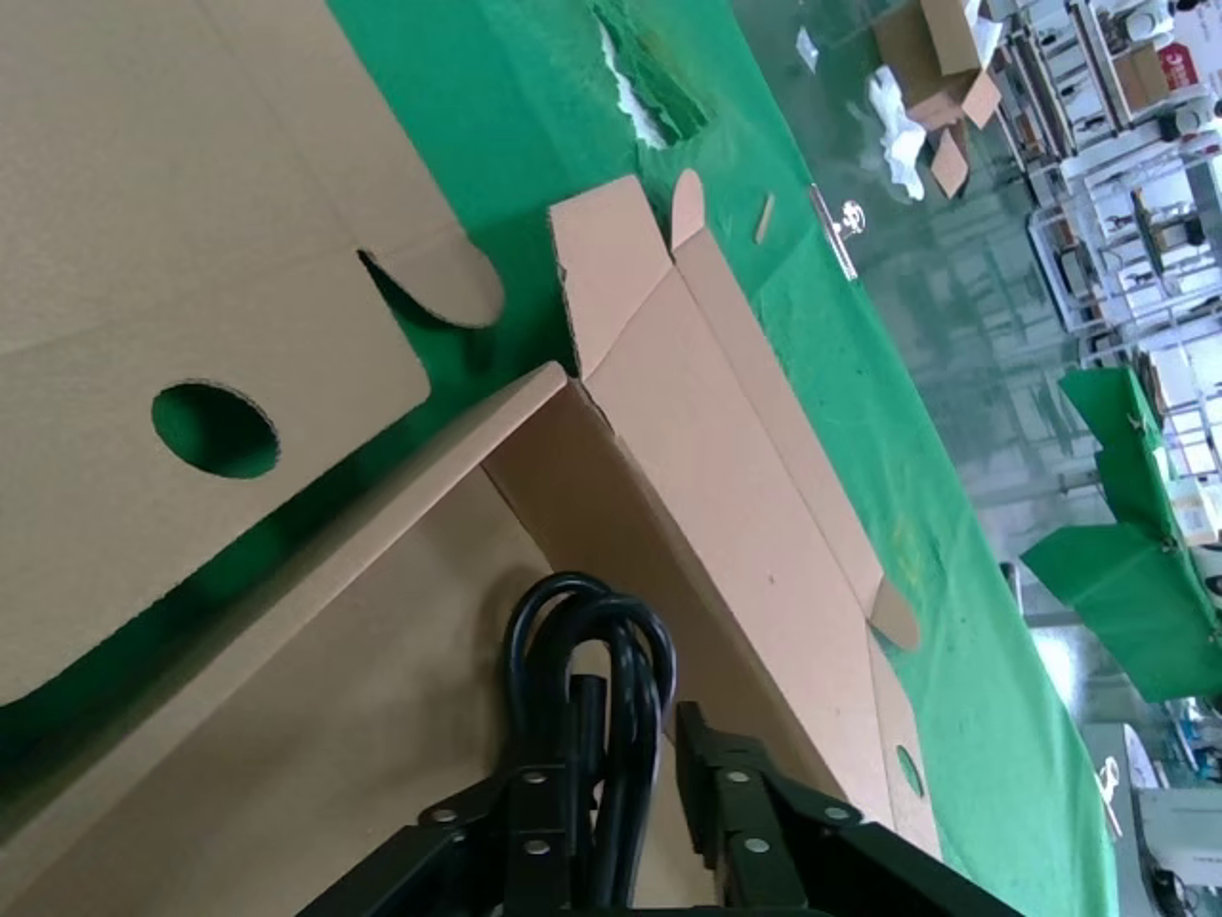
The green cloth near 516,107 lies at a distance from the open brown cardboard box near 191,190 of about 17.0 cm.
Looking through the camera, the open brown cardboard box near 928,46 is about 355.4 cm away.
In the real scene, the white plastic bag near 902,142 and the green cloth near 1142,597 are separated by 234.7 cm, point to point.
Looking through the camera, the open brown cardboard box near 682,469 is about 26.3 cm away.
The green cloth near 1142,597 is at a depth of 199.6 cm.
